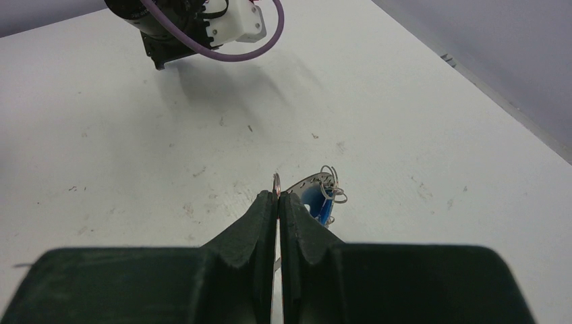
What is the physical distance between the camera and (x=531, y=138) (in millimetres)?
419

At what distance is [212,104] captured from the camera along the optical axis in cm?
43.8

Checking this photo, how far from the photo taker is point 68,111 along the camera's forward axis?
0.426 metres

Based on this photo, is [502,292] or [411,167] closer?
[502,292]

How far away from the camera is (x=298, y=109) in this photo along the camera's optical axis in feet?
1.434

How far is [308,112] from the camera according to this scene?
1.425ft

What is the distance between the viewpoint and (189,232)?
1.111ft

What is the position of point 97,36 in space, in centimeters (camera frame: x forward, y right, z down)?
(51.4, -33.1, -22.2)

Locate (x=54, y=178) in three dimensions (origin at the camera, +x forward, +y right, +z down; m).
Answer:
(0.370, -0.294, 0.022)

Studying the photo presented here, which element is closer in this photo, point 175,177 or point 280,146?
point 175,177

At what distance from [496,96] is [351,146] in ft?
0.889

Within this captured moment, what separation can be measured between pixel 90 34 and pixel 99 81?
128 millimetres

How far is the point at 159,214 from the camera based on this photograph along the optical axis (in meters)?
0.349

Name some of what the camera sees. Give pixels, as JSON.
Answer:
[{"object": "keyring", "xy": [276, 178]}]

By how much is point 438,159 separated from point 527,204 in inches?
4.64

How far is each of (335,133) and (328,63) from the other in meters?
0.145

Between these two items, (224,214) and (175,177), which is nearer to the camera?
(224,214)

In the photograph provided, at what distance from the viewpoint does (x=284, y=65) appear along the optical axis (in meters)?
0.483
